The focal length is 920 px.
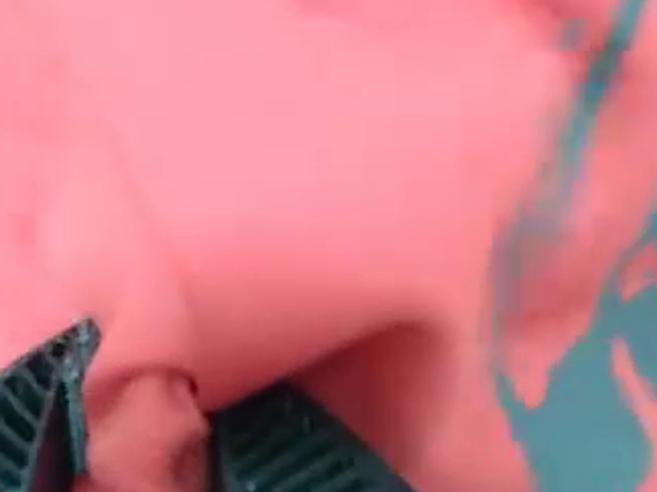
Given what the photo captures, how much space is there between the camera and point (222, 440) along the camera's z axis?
0.11 metres

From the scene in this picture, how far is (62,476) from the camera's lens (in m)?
0.11

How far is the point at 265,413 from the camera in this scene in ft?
0.38

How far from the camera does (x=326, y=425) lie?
4.41 inches

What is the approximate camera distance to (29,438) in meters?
0.11

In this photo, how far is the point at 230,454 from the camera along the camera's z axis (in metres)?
0.11
